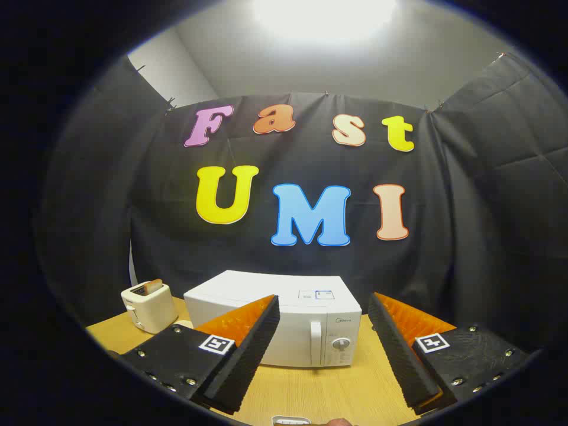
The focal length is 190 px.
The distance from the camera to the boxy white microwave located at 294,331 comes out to 31.4 cm.
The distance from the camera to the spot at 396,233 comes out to 73.8 cm.
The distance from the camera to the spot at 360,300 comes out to 71.9 cm.
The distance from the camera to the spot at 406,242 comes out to 72.2 cm.
